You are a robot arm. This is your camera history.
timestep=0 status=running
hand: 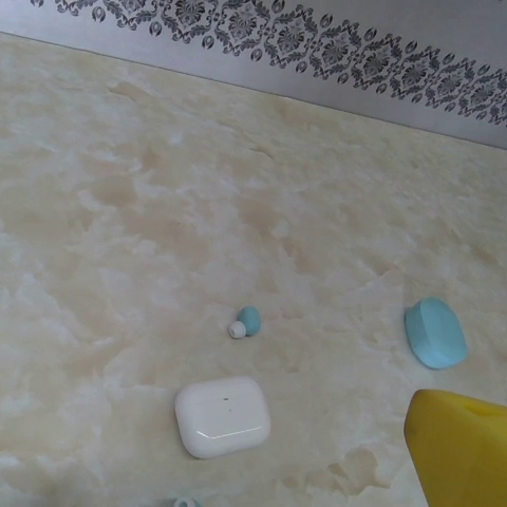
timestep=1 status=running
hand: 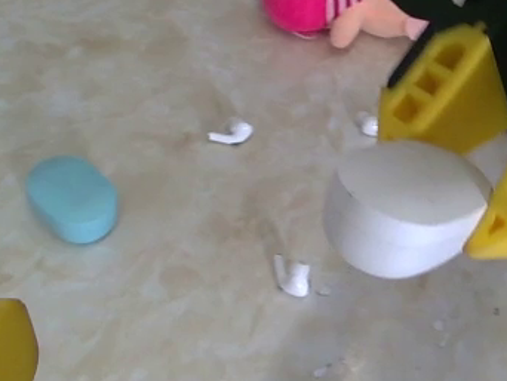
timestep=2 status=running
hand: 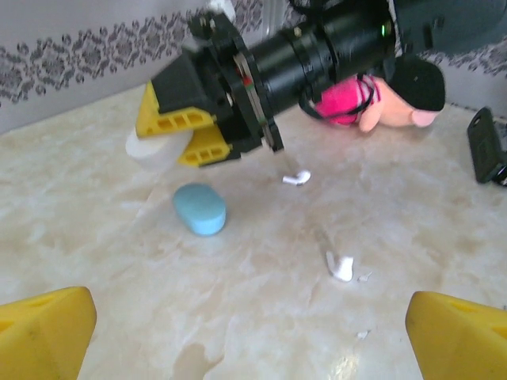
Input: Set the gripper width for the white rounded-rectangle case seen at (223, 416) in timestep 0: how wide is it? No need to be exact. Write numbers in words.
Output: Fifty-eight millimetres.
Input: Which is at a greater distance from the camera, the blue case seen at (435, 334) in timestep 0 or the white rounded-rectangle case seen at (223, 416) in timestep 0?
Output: The blue case.
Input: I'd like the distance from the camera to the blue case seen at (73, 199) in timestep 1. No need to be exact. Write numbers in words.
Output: Three hundred forty-two millimetres.
